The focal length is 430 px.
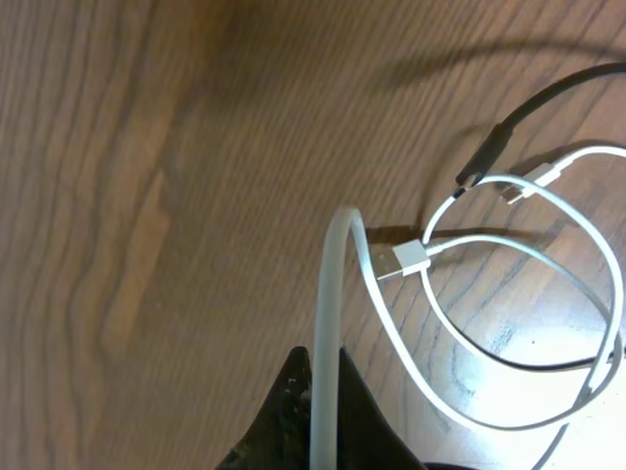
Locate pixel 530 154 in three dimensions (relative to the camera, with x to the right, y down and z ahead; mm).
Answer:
(96, -36, 188)

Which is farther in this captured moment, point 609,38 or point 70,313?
point 70,313

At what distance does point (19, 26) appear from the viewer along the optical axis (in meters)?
0.225

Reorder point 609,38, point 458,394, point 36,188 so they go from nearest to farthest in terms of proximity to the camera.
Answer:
point 609,38
point 458,394
point 36,188

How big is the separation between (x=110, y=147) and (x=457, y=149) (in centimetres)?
17.8

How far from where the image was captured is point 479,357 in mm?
210

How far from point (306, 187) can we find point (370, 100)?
51 millimetres

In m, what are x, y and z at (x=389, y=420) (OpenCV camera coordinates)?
(0.040, 0.098, 0.226)

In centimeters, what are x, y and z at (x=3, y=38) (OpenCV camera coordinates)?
(-17.0, -10.8, 22.8)

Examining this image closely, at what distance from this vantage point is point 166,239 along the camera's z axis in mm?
232

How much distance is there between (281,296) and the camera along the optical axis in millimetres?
224

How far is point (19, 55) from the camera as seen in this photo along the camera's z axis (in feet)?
0.749

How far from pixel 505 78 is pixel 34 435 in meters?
0.349

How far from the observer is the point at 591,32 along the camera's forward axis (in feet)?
0.571

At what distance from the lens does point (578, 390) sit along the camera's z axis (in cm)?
20.4

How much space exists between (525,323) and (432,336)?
0.142ft

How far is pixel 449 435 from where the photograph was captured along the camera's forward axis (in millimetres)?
221

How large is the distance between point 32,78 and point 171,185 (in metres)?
0.099

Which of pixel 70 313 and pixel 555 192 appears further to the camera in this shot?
pixel 70 313

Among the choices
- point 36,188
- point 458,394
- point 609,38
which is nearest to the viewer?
point 609,38

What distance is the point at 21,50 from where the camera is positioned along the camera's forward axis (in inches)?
8.96

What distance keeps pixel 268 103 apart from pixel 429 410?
0.175m

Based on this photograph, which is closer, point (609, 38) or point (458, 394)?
point (609, 38)
